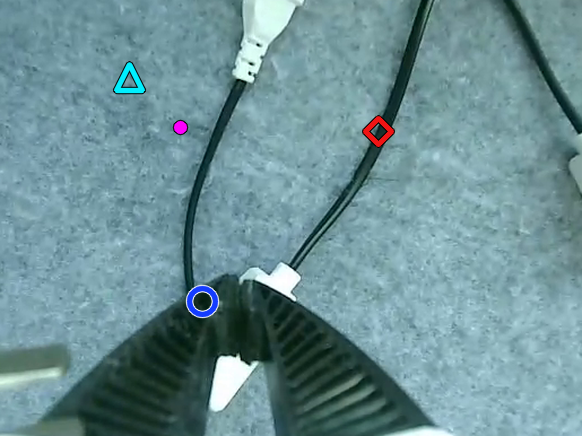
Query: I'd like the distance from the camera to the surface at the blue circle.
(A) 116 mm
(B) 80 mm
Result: (A) 116 mm
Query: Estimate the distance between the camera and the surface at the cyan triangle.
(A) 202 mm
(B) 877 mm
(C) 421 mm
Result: (A) 202 mm
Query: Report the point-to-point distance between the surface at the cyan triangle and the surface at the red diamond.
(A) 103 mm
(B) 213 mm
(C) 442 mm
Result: (A) 103 mm
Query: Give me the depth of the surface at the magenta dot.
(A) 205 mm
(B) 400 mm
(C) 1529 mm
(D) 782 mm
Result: (A) 205 mm
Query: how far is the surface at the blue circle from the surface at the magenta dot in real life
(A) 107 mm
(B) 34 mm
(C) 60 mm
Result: (A) 107 mm
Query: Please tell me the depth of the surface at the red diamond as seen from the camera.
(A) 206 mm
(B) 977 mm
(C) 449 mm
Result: (A) 206 mm
